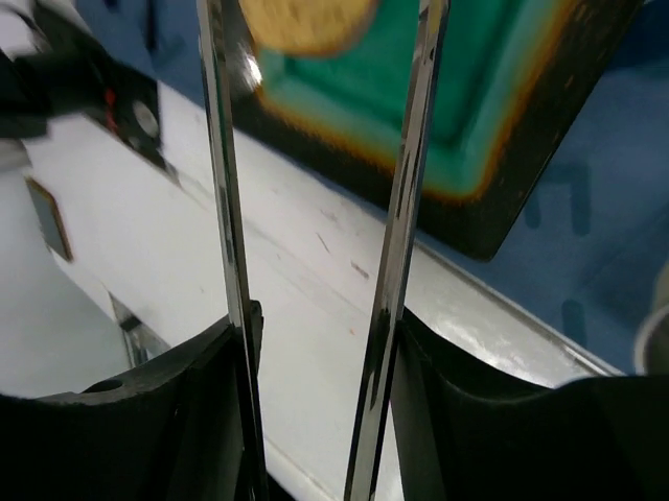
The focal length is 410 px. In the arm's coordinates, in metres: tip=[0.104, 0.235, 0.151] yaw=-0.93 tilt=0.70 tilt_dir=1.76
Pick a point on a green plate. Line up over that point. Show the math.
Green plate: at (524, 62)
Going straight down, the gripper lands at: (452, 196)
Error right in the image ≈ 0.021 m
Error up in the image ≈ 0.069 m
Image right, in the arm's axes = (cos(yaw), sin(yaw)) = (cos(-0.93), sin(-0.93)) = (0.598, -0.802)
Image up, in the arm's axes = (-sin(yaw), cos(yaw)) = (0.802, 0.598)
Move = error right · image right + error up · image up = 0.021 · (0.598, -0.802) + 0.069 · (0.802, 0.598) = (0.068, 0.024) m
New position = tip + move = (0.104, 0.235) + (0.068, 0.024) = (0.172, 0.259) m
Distance to move = √(0.068² + 0.024²) = 0.072 m
Already lined up (within 0.02 m)? 0.072 ≥ 0.02, so no
